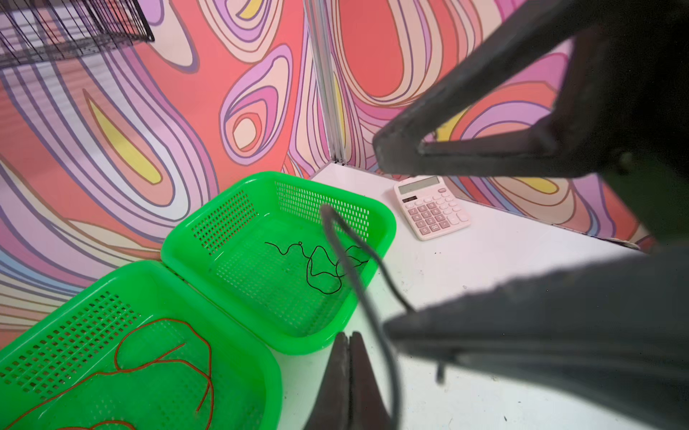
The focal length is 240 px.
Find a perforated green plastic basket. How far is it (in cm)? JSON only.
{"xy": [228, 249], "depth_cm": 51.3}
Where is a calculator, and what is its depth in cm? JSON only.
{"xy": [436, 215], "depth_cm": 50.2}
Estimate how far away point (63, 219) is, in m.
0.35
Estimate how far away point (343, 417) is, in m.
0.06
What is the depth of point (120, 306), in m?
0.40
